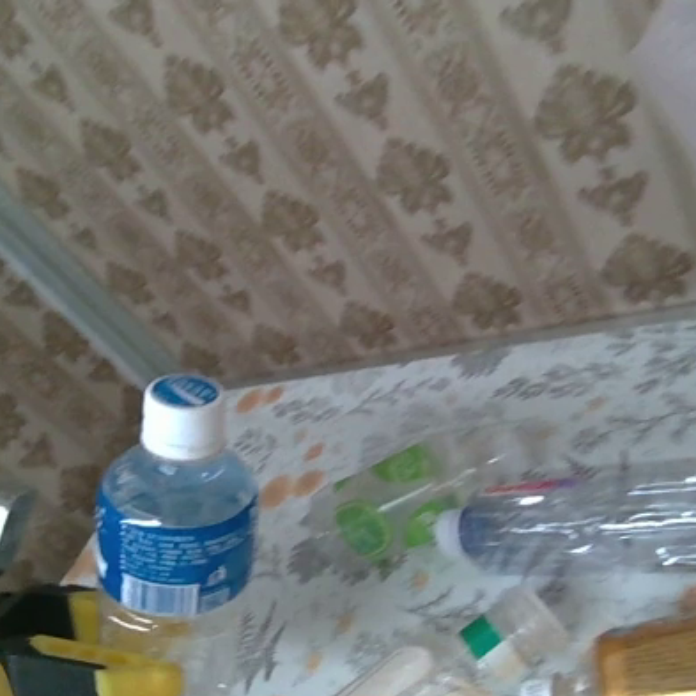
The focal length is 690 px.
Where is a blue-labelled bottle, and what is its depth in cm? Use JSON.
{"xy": [176, 539], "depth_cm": 26.0}
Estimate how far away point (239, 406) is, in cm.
81.0
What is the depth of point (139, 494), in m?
0.262
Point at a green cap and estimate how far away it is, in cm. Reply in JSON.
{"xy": [482, 638], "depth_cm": 37.2}
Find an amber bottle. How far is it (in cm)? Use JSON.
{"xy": [665, 695], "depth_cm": 28.6}
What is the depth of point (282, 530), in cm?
61.2
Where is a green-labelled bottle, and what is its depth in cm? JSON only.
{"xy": [388, 505], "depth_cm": 47.3}
